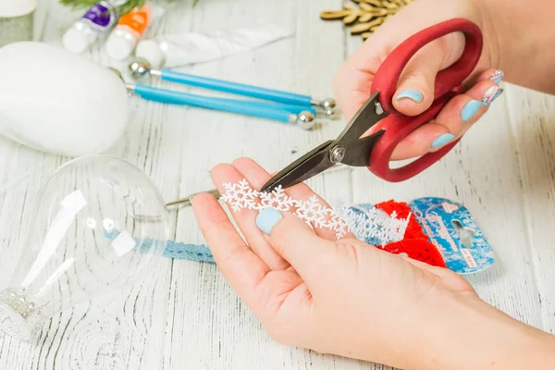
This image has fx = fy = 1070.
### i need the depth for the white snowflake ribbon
24.9 inches

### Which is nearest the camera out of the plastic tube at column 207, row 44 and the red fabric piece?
the red fabric piece

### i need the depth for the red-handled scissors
24.8 inches

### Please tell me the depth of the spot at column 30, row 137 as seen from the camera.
27.3 inches

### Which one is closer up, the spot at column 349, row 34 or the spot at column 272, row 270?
the spot at column 272, row 270

